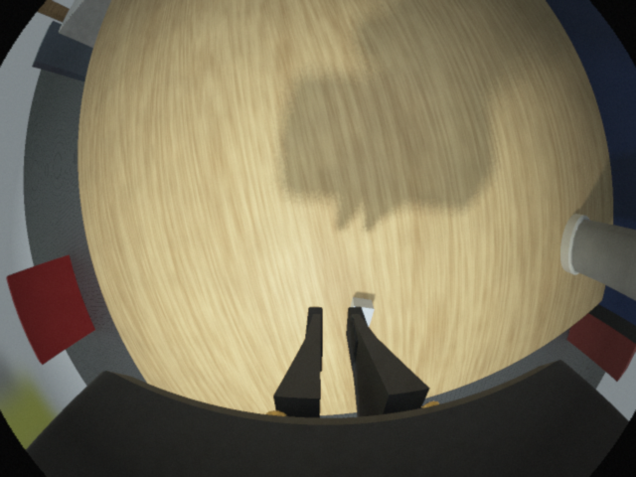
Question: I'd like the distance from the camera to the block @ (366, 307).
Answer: Roughly 7.8in.

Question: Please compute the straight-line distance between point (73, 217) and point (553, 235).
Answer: It's about 98.4in.

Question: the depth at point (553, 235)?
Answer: Point (553, 235) sits about 7.2in away.

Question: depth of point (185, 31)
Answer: It's roughly 6.8in from the lens.

